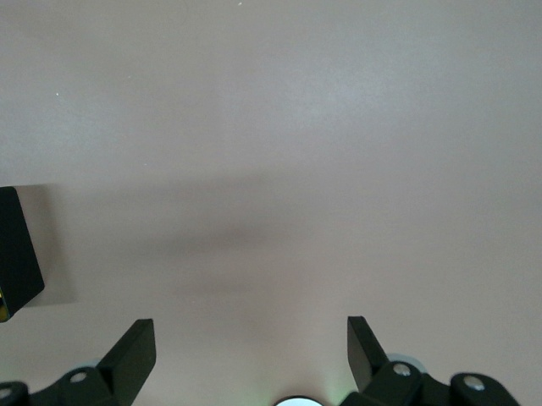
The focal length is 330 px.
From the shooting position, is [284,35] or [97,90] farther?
[97,90]

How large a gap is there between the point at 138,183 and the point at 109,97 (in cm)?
16.1

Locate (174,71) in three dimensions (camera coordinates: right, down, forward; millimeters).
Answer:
(-174, -233, 571)

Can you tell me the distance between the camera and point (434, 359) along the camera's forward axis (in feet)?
2.20

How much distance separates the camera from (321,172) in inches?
23.54

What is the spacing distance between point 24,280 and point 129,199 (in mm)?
261

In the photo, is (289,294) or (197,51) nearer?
(197,51)

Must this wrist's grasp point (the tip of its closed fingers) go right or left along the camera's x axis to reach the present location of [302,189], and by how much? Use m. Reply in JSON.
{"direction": "right", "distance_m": 0.065}

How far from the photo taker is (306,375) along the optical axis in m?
0.70

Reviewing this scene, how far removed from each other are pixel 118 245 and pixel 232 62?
41.6 centimetres

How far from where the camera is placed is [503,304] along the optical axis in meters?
0.64

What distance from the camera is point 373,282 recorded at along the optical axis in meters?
0.64

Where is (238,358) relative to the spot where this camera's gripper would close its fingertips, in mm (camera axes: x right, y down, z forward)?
(-63, 269, 533)

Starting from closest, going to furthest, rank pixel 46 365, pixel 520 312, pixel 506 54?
pixel 506 54 < pixel 520 312 < pixel 46 365

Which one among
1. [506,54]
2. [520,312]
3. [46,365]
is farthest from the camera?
[46,365]

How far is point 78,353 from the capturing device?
2.353ft

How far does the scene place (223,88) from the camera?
57.3 cm

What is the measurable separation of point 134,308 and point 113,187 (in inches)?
10.16

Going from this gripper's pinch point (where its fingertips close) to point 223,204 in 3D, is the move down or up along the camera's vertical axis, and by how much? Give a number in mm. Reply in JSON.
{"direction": "up", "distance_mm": 60}

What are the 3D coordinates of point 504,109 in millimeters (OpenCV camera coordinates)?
(395, -162, 555)

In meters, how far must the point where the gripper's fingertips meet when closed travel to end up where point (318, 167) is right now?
0.46

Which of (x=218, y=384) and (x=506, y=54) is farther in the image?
(x=218, y=384)

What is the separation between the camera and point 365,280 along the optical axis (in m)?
0.64

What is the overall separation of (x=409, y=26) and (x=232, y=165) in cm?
37.8

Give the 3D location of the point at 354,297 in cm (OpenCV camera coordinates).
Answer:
(16.1, 18.5, 64.9)

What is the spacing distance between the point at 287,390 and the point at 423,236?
0.44 meters

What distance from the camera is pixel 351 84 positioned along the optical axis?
22.05 inches
